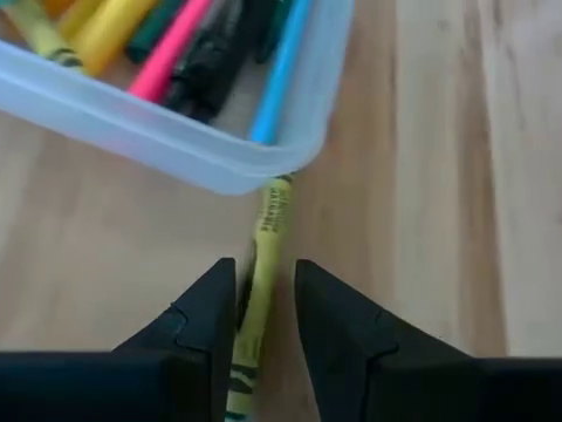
The yellow crayon at pixel (265, 252) sits 112 mm from the camera.
Aligning the claw with the yellow crayon at pixel (265, 252) in the tool frame takes 2 mm to the left and 7 mm up.
